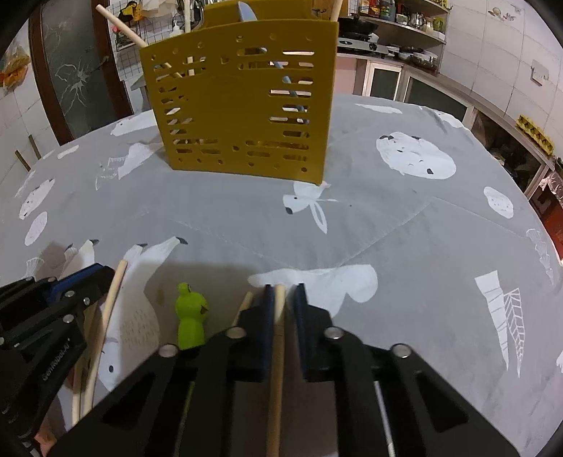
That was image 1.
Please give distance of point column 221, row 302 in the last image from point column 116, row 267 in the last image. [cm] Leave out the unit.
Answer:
9.1
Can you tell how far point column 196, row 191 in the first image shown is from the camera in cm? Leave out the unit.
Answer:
17.9
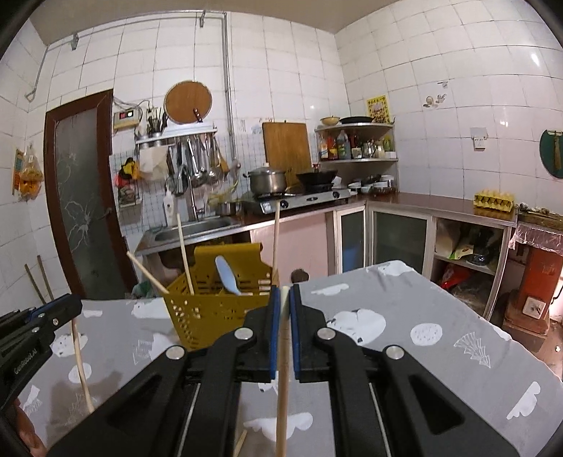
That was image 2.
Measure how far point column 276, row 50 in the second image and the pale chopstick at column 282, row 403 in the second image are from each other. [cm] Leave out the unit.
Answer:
232.8
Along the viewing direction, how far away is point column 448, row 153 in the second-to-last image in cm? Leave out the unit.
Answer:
22.3
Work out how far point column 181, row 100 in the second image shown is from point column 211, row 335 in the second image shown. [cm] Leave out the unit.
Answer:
164.5
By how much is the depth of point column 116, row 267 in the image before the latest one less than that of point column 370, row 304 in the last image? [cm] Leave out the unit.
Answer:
24.9
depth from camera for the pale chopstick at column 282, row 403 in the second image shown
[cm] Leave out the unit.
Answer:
8.8
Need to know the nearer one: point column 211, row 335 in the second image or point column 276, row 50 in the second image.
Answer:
point column 211, row 335 in the second image
